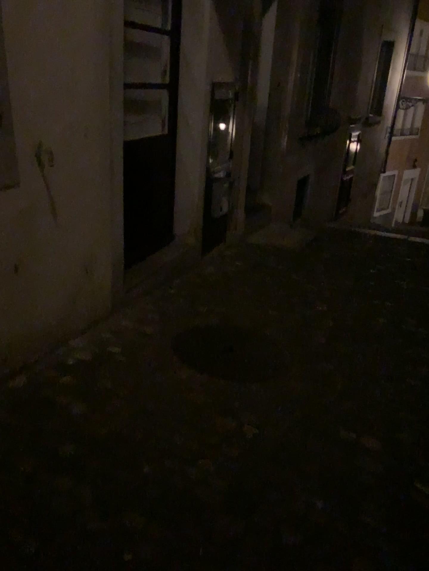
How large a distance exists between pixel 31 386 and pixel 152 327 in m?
0.90

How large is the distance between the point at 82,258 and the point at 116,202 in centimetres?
44

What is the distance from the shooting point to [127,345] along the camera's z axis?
267 cm

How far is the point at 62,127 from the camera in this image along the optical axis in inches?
87.8

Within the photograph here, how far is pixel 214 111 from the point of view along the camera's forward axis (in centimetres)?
414

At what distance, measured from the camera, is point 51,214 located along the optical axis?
2273mm

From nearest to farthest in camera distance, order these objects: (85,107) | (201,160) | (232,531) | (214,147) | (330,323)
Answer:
1. (232,531)
2. (85,107)
3. (330,323)
4. (201,160)
5. (214,147)

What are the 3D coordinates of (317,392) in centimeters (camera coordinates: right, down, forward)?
(54, 59, 244)

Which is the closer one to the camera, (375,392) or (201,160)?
(375,392)

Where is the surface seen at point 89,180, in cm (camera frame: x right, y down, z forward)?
(-66, -53, 253)

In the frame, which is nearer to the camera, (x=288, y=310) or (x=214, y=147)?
(x=288, y=310)

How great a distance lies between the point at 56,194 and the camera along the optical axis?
2275 mm

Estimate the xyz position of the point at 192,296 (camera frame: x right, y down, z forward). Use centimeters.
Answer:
(-16, 13, 352)

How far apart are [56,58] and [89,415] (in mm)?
1582

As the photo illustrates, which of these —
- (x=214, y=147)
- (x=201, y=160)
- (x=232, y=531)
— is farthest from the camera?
(x=214, y=147)

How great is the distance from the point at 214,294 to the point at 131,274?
65 centimetres

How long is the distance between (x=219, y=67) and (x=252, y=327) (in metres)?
2.24

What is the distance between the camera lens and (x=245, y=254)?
15.9 feet

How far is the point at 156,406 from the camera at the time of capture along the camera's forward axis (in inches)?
85.1

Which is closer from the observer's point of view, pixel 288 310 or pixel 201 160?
pixel 288 310

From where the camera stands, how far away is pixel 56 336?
8.30 feet

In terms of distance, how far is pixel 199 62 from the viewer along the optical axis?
11.9ft

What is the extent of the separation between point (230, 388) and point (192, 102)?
92.4 inches
